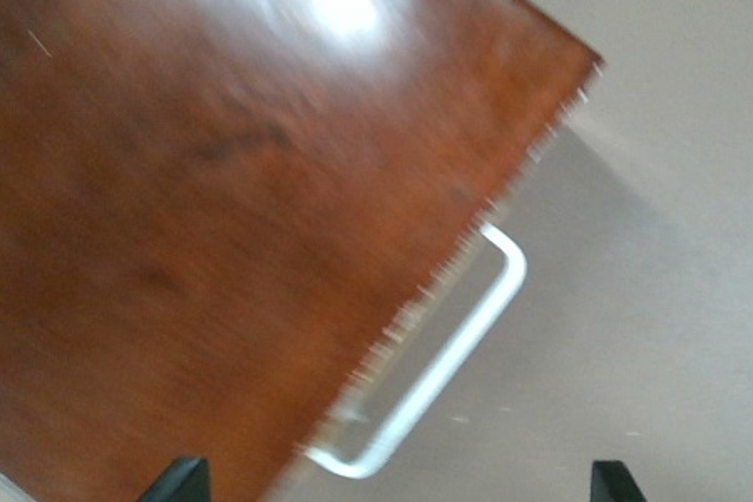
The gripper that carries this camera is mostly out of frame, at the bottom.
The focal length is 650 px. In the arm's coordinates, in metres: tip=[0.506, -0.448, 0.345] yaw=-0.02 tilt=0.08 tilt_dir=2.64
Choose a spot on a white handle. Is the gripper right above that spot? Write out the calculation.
White handle: at (377, 449)
Going straight down, the gripper lands at: (458, 303)
Offset right in the image ≈ -0.042 m
Offset up in the image ≈ -0.065 m
Image right, in the arm's axes = (cos(yaw), sin(yaw)) = (cos(-0.02), sin(-0.02)) = (1.000, -0.020)
Image up, in the arm's axes = (-sin(yaw), cos(yaw)) = (0.020, 1.000)
Move = offset right × image right + offset up × image up = -0.042 × (1.000, -0.020) + (-0.065) × (0.020, 1.000) = (-0.043, -0.064) m
New position = tip + move = (0.506, -0.448) + (-0.043, -0.064) = (0.463, -0.512) m
Length of the move = √((-0.043)² + (-0.064)²) = 0.077 m
Lined up (within 0.02 m)? 0.077 ≥ 0.02, so no
